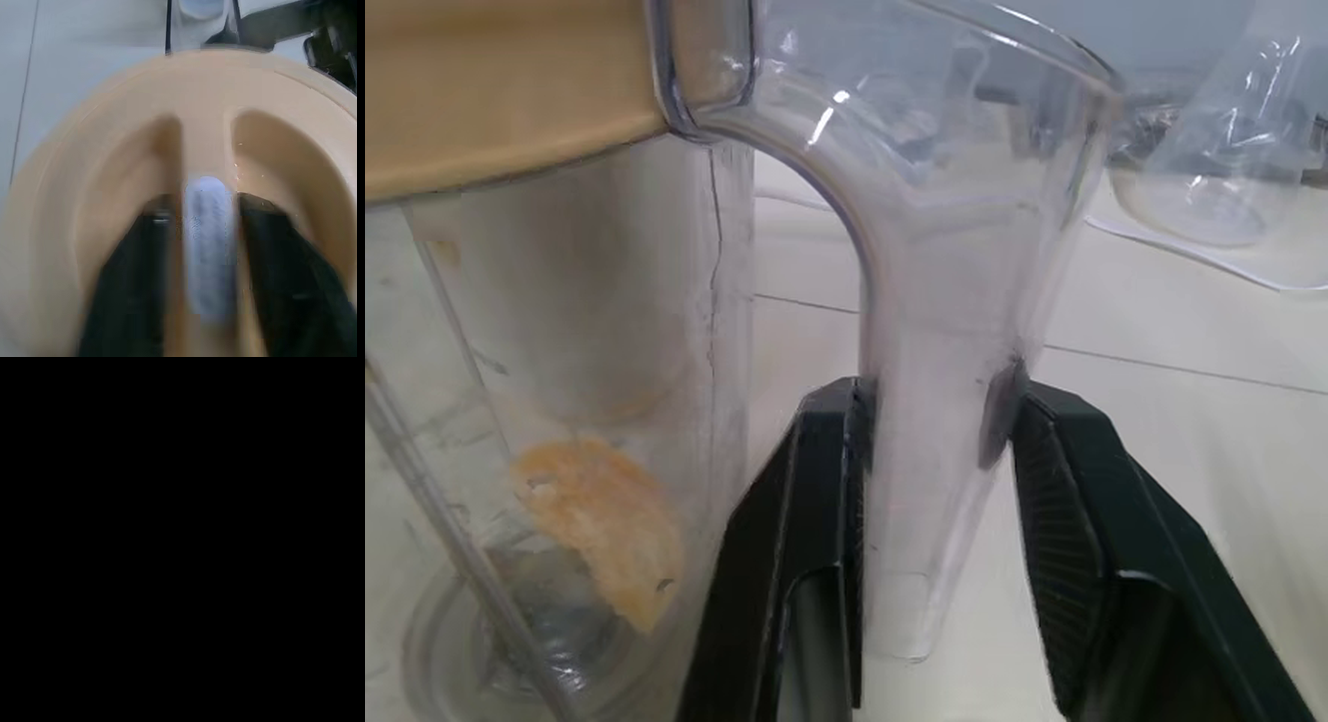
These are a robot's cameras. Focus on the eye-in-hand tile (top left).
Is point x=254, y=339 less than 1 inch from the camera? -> no
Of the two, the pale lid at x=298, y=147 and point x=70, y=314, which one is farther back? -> the pale lid at x=298, y=147
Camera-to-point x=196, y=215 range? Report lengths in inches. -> 3.5 inches
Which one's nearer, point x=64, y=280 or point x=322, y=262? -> point x=322, y=262
